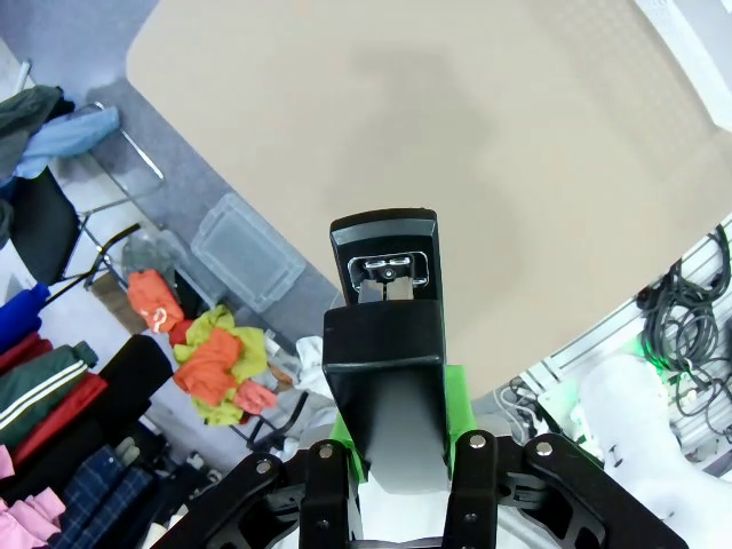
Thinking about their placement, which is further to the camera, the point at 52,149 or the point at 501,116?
the point at 52,149

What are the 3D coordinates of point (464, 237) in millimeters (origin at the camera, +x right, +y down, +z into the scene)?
(99, -44, 410)

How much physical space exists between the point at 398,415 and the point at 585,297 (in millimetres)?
388

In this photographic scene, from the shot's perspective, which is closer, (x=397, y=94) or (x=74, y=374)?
(x=397, y=94)

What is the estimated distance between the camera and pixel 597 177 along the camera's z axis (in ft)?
1.167

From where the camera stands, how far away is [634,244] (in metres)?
0.377

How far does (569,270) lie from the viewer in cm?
40.5

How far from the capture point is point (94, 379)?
103.9cm

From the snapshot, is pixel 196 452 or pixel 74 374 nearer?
pixel 74 374

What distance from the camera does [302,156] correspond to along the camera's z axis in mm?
400

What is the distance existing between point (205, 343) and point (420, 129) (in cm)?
136.4

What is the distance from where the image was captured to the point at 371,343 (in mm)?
93

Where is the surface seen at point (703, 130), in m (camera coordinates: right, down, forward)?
(0.347, -0.155, 0.305)

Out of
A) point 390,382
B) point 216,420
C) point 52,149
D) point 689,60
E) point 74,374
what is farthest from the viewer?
point 216,420

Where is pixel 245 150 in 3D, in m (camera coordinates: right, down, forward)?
(-0.127, -0.136, 0.405)

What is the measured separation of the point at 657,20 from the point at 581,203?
21.0 cm

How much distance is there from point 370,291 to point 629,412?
22.02 inches

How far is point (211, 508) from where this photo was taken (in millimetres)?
86

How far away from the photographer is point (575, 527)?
0.077m

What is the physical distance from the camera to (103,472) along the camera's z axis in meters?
0.901

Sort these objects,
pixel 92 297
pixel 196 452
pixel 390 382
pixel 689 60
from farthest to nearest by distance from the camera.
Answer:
1. pixel 196 452
2. pixel 92 297
3. pixel 689 60
4. pixel 390 382

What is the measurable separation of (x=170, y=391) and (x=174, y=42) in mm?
2068

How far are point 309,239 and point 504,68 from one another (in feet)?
0.863
